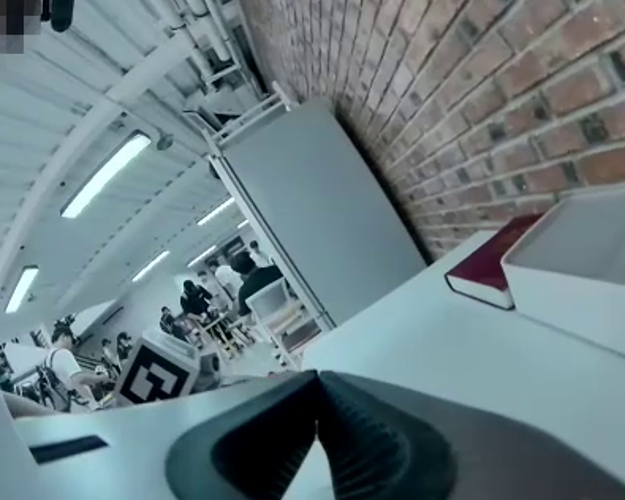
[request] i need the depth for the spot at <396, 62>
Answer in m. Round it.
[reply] around 0.50 metres
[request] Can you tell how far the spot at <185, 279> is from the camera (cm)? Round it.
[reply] around 346 centimetres
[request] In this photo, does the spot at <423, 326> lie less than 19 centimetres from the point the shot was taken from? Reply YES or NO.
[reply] NO
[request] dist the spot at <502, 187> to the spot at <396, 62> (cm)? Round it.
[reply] around 40 centimetres
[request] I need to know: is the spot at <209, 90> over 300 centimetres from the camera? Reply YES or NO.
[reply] NO
